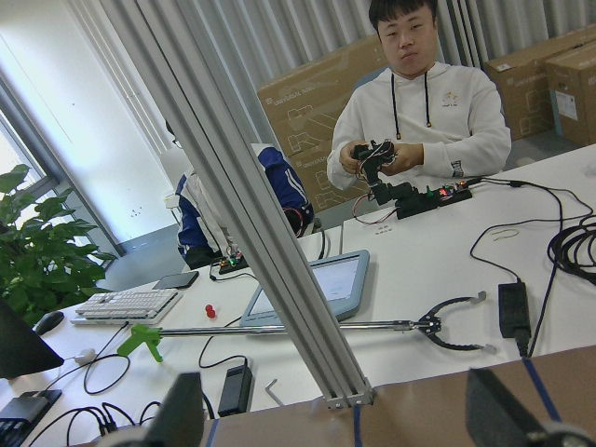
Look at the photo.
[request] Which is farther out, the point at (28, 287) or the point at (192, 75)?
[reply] point at (28, 287)
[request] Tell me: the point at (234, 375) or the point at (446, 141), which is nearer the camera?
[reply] point at (234, 375)
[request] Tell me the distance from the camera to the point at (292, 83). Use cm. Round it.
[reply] 276
